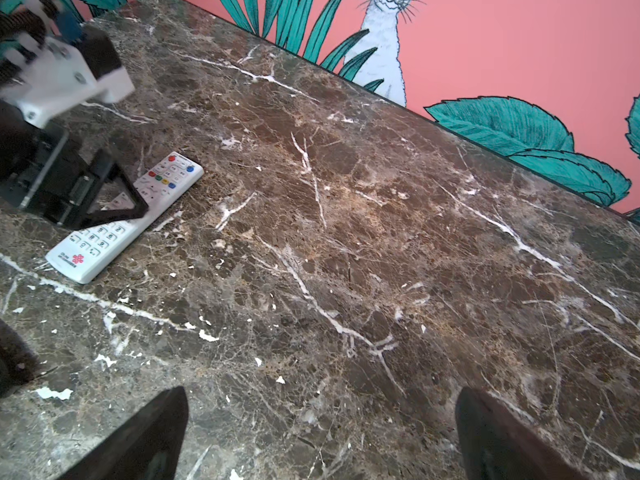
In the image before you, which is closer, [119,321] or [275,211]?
[119,321]

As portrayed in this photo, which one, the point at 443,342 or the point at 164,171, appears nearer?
the point at 443,342

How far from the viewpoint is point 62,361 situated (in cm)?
25.9

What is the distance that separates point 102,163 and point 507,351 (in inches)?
17.16

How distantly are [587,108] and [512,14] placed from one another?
165mm

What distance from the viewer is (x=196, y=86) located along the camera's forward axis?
0.468 meters

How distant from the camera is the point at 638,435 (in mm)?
280

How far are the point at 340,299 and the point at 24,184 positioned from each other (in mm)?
287

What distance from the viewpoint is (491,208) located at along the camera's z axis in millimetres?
407

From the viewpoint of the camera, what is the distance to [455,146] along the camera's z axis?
463 mm

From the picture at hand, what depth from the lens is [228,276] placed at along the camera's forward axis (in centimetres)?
31.7

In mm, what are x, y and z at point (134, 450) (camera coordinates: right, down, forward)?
(-46, 49, 67)

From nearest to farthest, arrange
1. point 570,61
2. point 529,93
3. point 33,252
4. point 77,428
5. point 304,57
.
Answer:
point 77,428, point 33,252, point 570,61, point 529,93, point 304,57

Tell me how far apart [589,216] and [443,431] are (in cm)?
38.7

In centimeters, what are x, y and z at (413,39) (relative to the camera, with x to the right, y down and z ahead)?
(15.3, -30.4, 45.9)

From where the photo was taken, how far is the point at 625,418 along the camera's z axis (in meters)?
0.286

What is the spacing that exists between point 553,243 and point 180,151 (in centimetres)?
53.9

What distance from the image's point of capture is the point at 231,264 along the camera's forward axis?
1.061 ft

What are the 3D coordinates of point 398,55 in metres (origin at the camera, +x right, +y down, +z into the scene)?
(0.136, -0.297, 0.486)

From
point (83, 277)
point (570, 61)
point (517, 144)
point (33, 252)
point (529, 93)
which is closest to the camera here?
point (83, 277)

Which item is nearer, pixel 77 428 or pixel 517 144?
pixel 77 428

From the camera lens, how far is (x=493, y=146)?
498 mm

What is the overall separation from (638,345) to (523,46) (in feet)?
1.280
